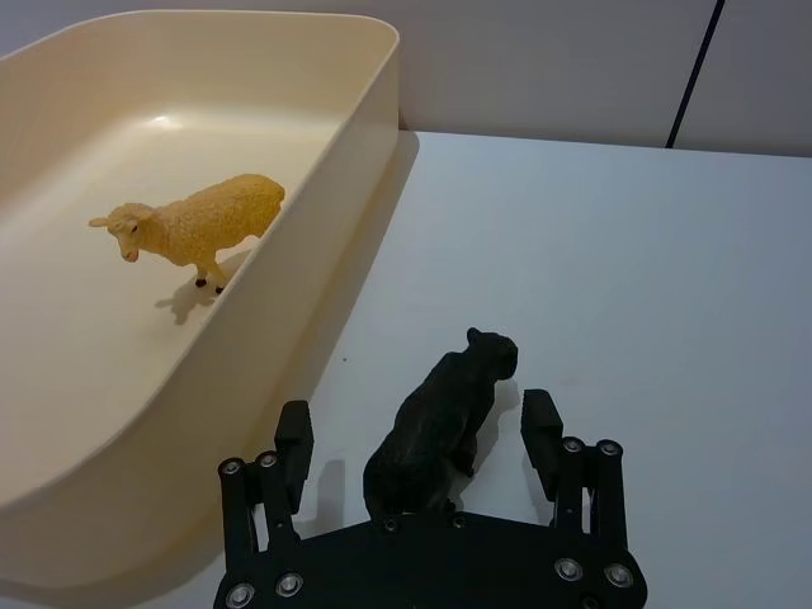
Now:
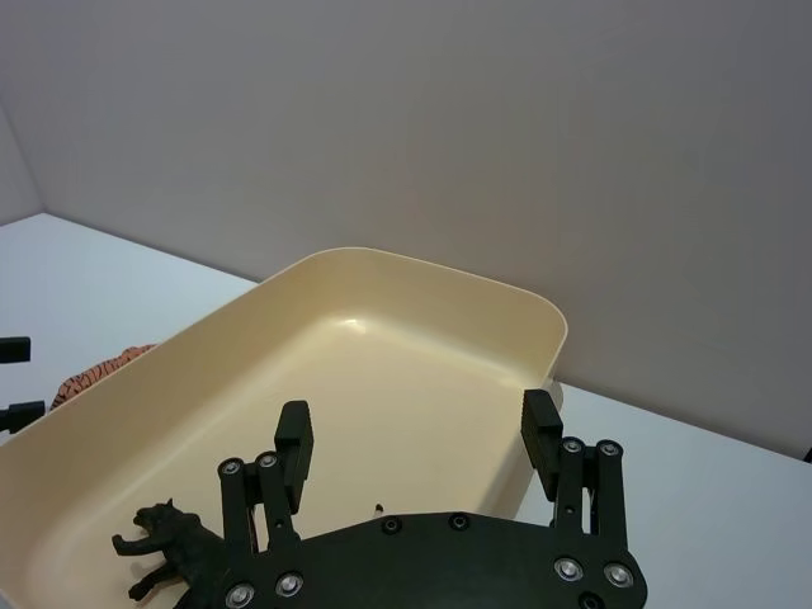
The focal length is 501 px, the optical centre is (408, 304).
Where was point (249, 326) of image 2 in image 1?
[3, 125]
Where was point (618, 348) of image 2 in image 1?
[465, 67]
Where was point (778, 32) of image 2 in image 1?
out of view
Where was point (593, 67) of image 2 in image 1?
out of view
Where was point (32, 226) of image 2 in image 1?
out of view
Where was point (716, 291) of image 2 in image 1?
out of view
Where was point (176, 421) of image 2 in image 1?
out of view
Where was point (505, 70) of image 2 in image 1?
out of view
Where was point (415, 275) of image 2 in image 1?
[215, 32]
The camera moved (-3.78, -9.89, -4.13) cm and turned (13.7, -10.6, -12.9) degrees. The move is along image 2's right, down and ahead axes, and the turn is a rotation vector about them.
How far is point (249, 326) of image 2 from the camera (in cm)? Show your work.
In image 1: (3, 125)
Lens distortion: small
Corrected for the turn = (3, 125) rotated by (-13.7, 10.6, 12.9) degrees = (185, 202)
Disparity in y = 202 − 326 = -124 px
Pixels from centre = 202 − 304 = -102 px
Depth = (focal length × move down − pixels from centre × move ahead) ÷ disparity = (501 × (-9.89) − (-102) × (-4.13)) ÷ (-124) = (-4954.89 − 421.26) ÷ (-124) = -5376.15 ÷ (-124) = 43.4 cm
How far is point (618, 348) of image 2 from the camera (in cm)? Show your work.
In image 1: (465, 67)
Lens distortion: small
Corrected for the turn = (465, 67) rotated by (-13.7, 10.6, 12.9) degrees = (591, 221)
Disparity in y = 221 − 348 = -127 px
Pixels from centre = 221 − 304 = -83 px
Depth = (focal length × move down − pixels from centre × move ahead) ÷ disparity = (501 × (-9.89) − (-83) × (-4.13)) ÷ (-127) = (-4954.89 − 342.79) ÷ (-127) = -5297.68 ÷ (-127) = 41.7 cm
